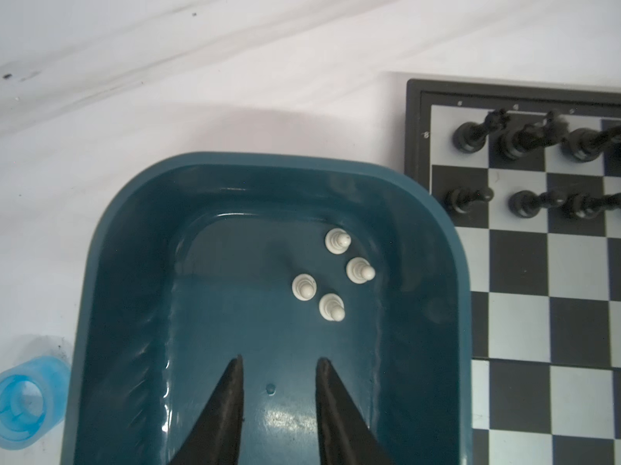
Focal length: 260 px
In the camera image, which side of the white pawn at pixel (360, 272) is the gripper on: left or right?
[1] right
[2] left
2

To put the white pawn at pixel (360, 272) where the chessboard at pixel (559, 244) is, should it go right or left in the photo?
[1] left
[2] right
2

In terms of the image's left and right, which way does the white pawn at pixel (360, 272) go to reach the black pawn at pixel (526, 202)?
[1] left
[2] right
2

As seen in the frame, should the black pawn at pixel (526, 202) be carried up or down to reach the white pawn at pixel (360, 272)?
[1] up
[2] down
2

